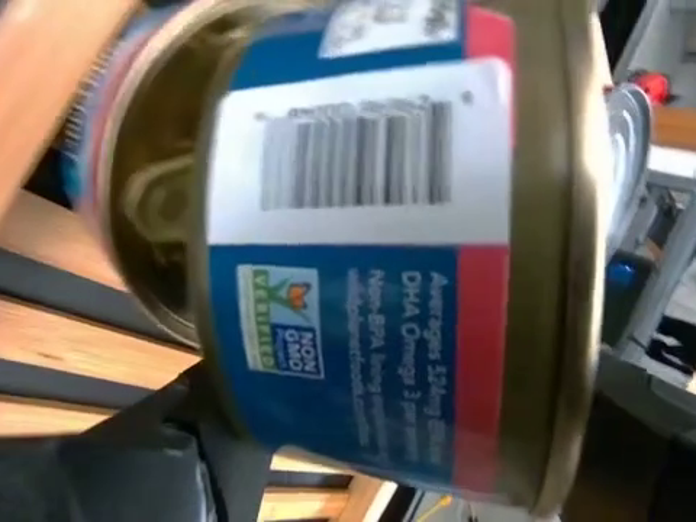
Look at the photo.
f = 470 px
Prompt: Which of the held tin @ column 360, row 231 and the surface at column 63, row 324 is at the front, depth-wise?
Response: The held tin @ column 360, row 231.

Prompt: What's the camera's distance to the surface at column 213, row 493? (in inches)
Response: About 2.6 in.

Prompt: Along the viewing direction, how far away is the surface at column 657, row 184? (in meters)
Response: About 2.599 m.

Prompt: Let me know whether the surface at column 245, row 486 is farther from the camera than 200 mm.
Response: No.

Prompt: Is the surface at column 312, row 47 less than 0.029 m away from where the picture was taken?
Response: No.

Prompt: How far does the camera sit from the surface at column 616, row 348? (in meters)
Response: About 2.318 m.

